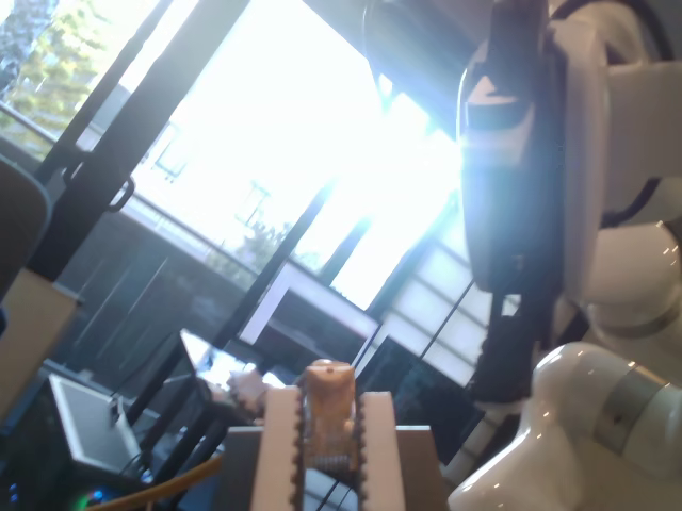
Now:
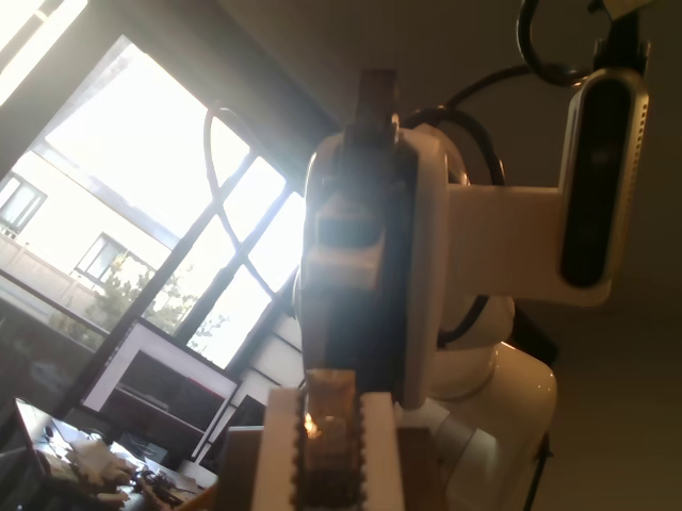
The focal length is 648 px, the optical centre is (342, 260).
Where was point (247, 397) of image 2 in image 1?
[388, 338]
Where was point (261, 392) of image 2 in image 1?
[401, 333]
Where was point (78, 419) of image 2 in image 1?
[235, 351]
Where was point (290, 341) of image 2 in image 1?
[430, 282]
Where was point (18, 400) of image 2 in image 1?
[183, 331]
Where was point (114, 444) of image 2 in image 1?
[267, 374]
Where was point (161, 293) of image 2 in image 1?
[305, 236]
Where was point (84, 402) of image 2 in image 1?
[240, 335]
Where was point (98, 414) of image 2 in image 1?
[253, 347]
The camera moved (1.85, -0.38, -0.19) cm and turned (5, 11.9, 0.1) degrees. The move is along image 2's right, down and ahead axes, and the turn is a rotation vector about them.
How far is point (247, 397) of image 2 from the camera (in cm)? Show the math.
In image 1: (388, 338)
Lens distortion: small
Without the rotation = (388, 338) rotated by (-5, -11.9, -0.1) degrees = (253, 397)
Parallax in x = 253 − 247 = 6 px, too small to triangulate
Depth by eye ≈ 229.4 cm
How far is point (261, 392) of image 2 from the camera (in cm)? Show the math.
In image 1: (401, 333)
Lens distortion: small
Without the rotation = (401, 333) rotated by (-5, -11.9, -0.1) degrees = (266, 391)
Parallax in x = 266 − 261 = 5 px, too small to triangulate
Depth by eye ≈ 251.3 cm
